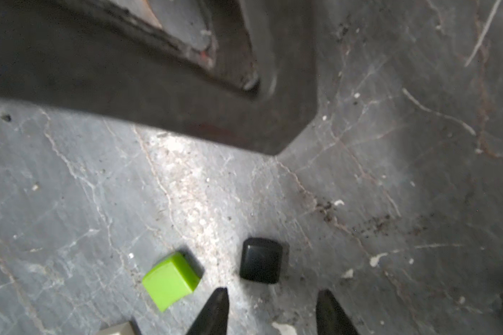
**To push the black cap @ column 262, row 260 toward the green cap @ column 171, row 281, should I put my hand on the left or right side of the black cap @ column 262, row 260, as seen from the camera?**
right

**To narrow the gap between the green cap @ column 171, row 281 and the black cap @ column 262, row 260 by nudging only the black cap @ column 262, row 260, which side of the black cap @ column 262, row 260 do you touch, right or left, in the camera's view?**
right

